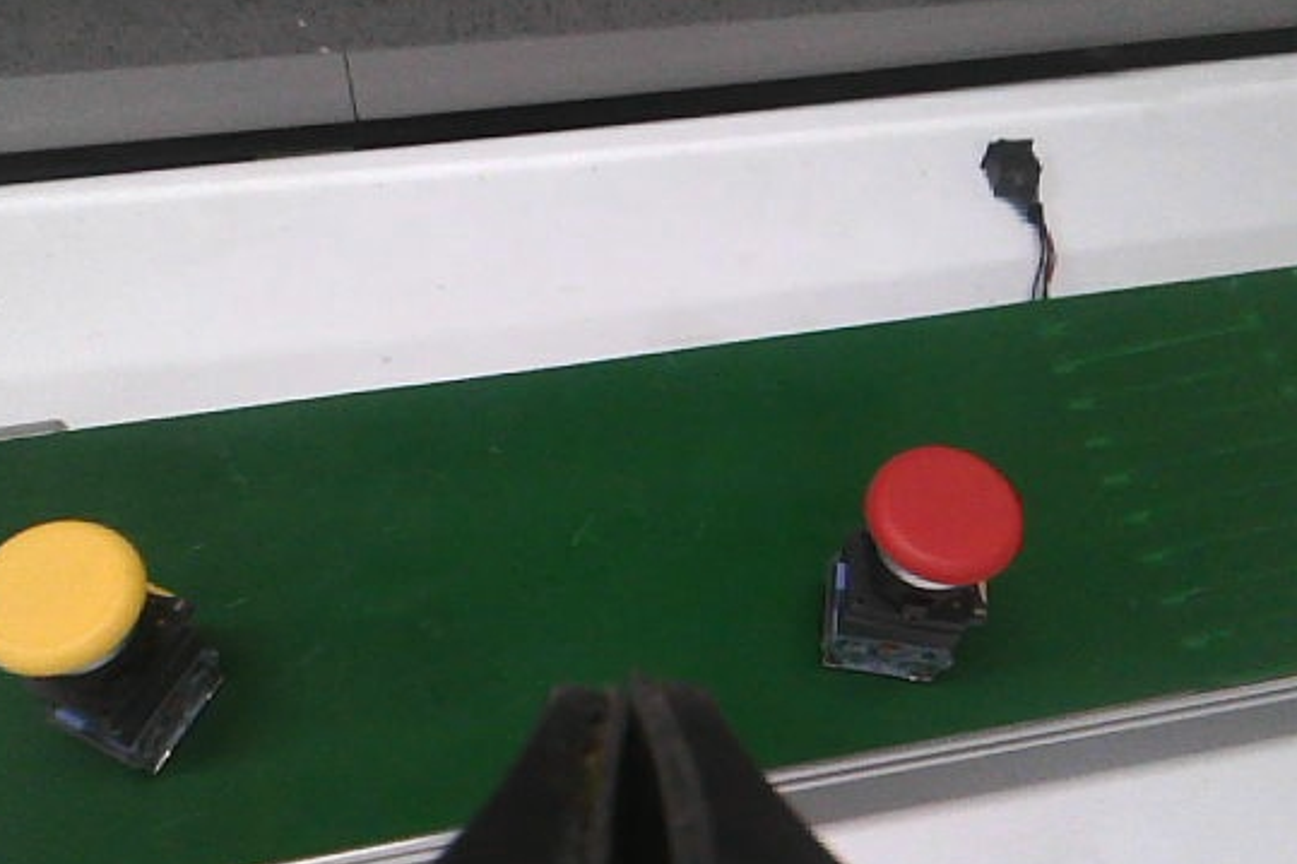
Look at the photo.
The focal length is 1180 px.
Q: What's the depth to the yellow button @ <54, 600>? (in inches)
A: 10.5 inches
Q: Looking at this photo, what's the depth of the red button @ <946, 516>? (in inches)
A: 11.6 inches
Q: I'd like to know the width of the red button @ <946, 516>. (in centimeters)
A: 3.8 centimeters
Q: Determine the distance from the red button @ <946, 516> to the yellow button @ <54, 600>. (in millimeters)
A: 211 millimeters
